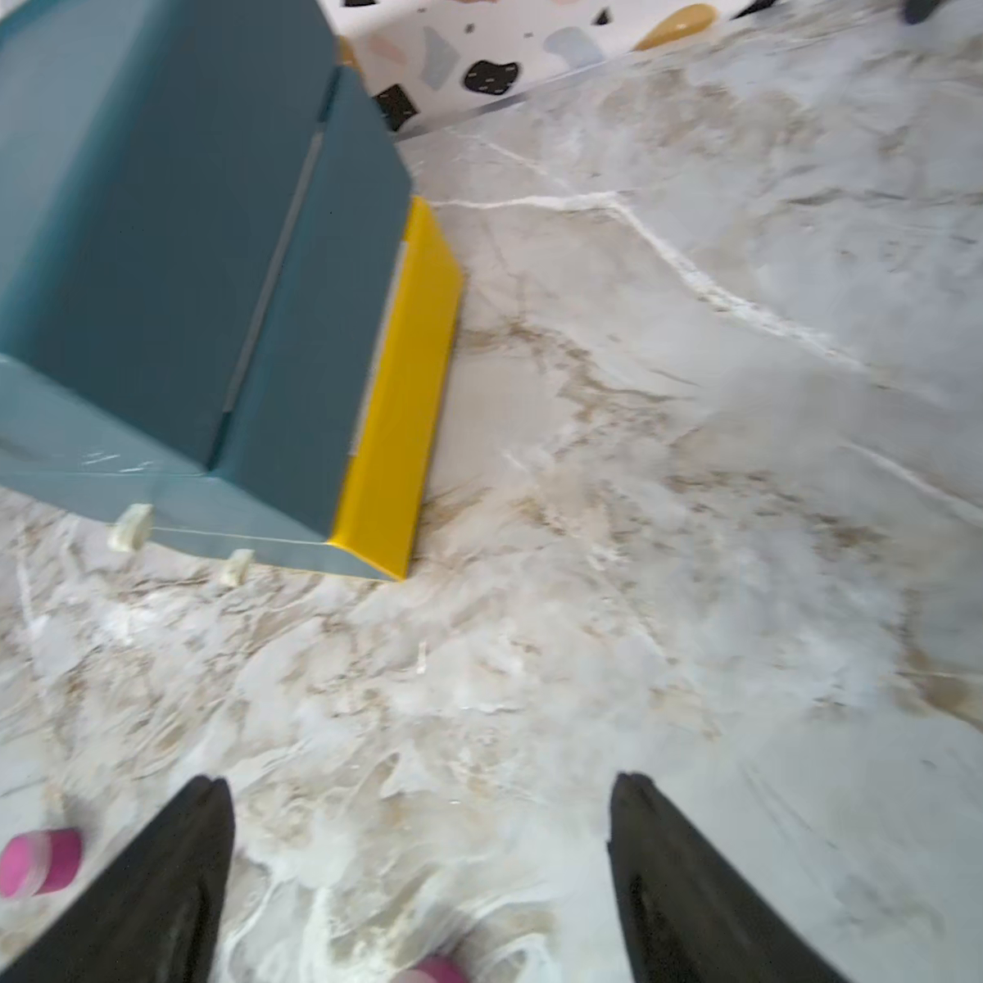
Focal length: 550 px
Q1. Where is the yellow side strip @ (379, 500) left-right relative to the gripper fingers, and how far?
1. 23 mm right 2. 23 mm left
A1. 2

Q2. From the hand camera, give the magenta can @ (41, 858)'s vertical offset from the gripper centerline.
1. 248 mm up 2. 248 mm down
A2. 2

Q3. Give the lateral move that would center the gripper on the magenta can @ (41, 858).
1. 232 mm right 2. 232 mm left
A3. 2

Q4. After a 100 mm push forward along its pointing axis, is the end effector still shy of the yellow side strip @ (379, 500)?
1. Yes 2. No
A4. 1

